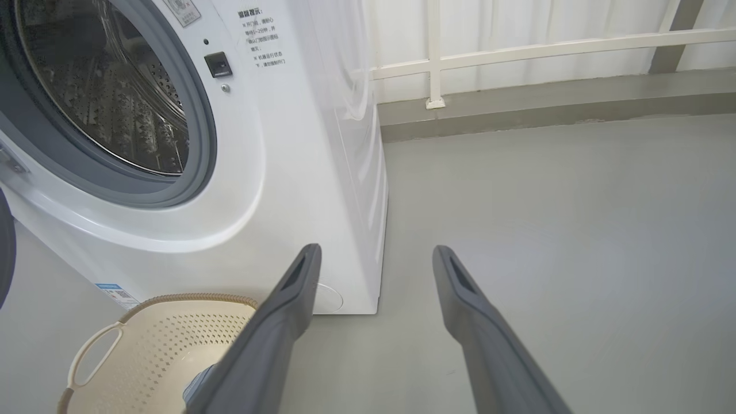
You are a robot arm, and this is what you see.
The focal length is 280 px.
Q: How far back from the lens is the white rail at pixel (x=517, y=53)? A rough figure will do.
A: about 0.92 m
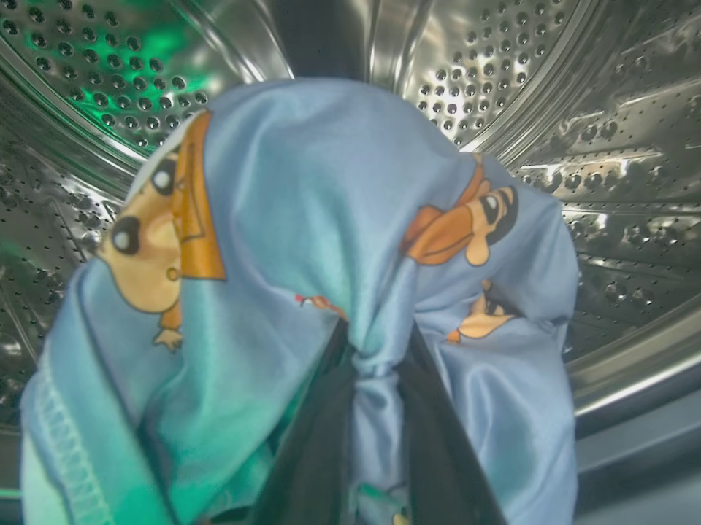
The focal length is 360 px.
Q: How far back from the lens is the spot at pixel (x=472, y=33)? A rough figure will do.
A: about 0.25 m
